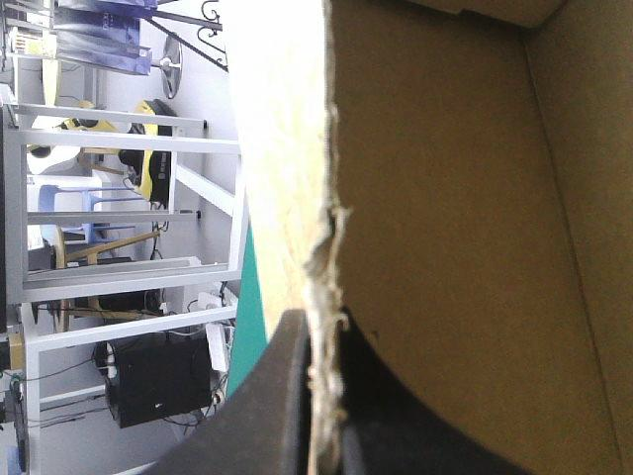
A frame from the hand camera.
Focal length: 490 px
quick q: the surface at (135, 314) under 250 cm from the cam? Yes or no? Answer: no
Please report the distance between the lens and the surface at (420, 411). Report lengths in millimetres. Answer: I'd say 73 mm.
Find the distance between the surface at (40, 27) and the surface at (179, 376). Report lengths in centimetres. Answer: Just about 170.4 cm.
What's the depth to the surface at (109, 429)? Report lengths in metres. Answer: Maybe 2.665 m.
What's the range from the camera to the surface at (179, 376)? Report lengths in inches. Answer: I'd estimate 91.7 in.
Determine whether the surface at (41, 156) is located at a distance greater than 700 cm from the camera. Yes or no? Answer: no
